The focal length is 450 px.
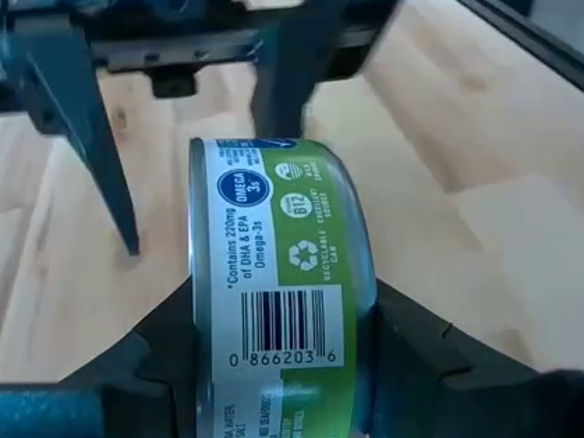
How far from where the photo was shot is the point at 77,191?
265 millimetres

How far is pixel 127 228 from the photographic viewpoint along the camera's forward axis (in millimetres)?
148

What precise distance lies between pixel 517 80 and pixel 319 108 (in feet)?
0.366

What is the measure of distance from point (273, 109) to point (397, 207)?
0.270 ft

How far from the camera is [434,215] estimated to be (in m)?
0.212

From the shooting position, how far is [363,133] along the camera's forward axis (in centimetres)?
26.0

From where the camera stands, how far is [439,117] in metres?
0.258

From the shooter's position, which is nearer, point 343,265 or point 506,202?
point 343,265

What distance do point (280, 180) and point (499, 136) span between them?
182 millimetres

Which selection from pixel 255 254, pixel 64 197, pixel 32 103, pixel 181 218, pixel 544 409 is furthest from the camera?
pixel 64 197

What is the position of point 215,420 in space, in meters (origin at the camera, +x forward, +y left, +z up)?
(0.080, 0.014, -0.036)

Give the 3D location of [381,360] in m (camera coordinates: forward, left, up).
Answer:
(0.082, -0.015, -0.025)

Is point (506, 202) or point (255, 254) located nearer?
point (255, 254)

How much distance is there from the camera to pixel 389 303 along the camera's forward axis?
3.48 inches

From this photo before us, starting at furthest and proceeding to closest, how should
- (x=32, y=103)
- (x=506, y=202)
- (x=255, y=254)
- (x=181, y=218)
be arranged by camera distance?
(x=181, y=218) → (x=506, y=202) → (x=32, y=103) → (x=255, y=254)

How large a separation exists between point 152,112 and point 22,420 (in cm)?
30.7

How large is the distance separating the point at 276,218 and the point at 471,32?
0.934 feet

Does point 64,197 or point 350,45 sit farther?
point 64,197

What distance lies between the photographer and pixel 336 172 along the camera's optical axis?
0.103 metres

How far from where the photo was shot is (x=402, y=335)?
0.075 meters

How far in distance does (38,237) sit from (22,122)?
0.149 meters

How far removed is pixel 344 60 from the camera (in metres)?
0.216

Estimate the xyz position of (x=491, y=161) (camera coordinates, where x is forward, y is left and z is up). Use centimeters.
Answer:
(23.0, -9.5, 2.8)
